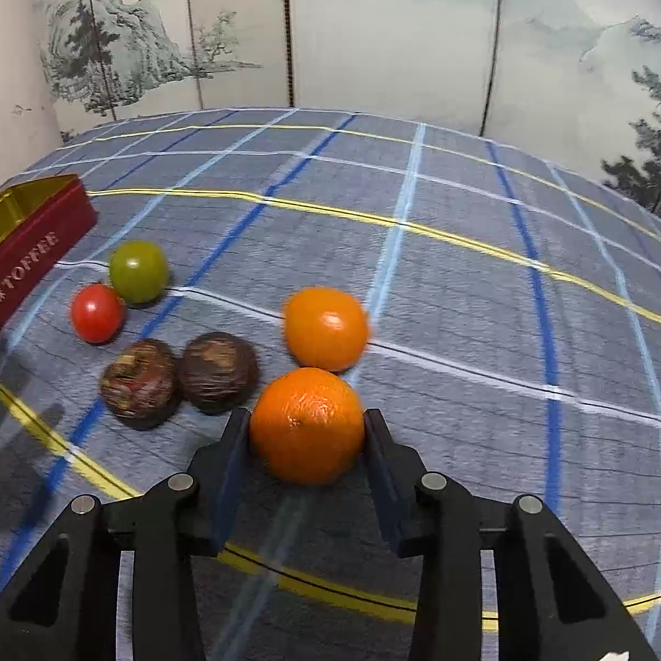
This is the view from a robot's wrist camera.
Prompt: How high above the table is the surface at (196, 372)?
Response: Relative to the table, the height of the surface at (196, 372) is 2.1 cm.

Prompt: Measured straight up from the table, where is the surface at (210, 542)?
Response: The surface at (210, 542) is 4.9 cm above the table.

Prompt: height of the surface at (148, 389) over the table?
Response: Measured up from the table, the surface at (148, 389) is at 2.0 cm.

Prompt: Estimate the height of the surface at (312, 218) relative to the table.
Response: The surface at (312, 218) is 0.0 cm above the table.

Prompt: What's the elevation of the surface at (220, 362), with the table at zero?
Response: The surface at (220, 362) is 2.1 cm above the table.

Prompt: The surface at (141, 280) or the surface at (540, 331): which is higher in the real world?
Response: The one that's higher is the surface at (141, 280).

